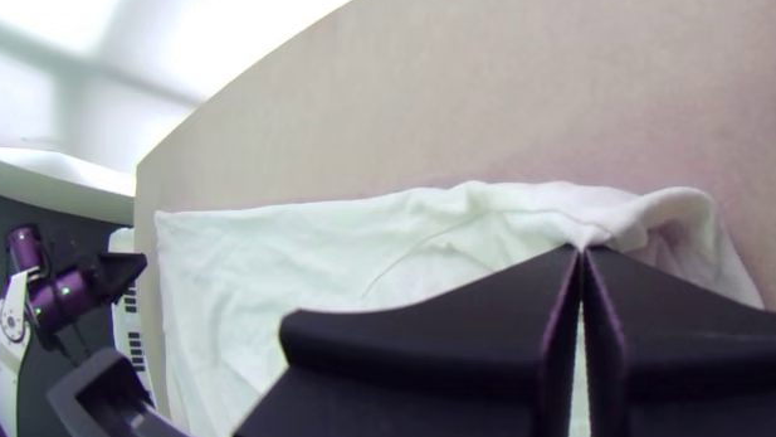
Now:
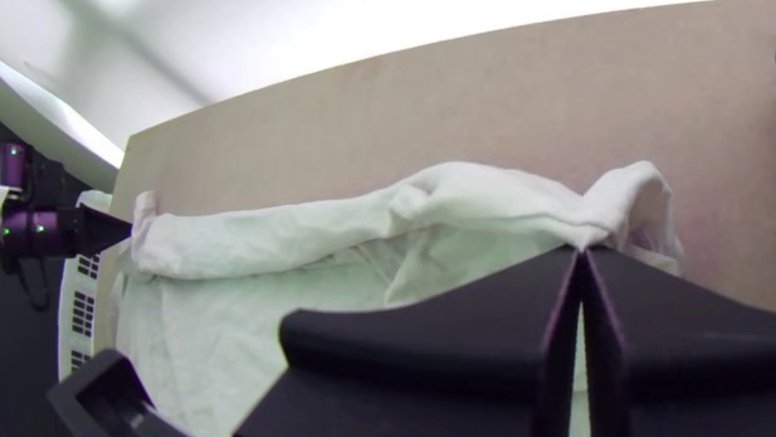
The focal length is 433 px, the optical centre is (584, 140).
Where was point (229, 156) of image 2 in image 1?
[220, 157]
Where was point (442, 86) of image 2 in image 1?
[403, 23]
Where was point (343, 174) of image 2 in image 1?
[321, 147]
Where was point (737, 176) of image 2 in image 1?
[765, 67]
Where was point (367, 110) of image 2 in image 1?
[334, 70]
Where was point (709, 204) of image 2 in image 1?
[735, 107]
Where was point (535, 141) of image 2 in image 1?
[512, 63]
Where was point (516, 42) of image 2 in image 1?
out of view
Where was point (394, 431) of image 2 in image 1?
on the gripper
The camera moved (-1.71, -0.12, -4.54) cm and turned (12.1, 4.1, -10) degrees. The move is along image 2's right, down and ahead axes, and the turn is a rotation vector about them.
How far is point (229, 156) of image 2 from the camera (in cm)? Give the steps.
In image 1: (220, 157)
Lens distortion: too large to triangulate
Depth by eye ≈ 30.4 cm
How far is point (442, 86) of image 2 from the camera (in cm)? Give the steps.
In image 1: (403, 23)
Lens distortion: too large to triangulate
Depth by eye ≈ 28.0 cm
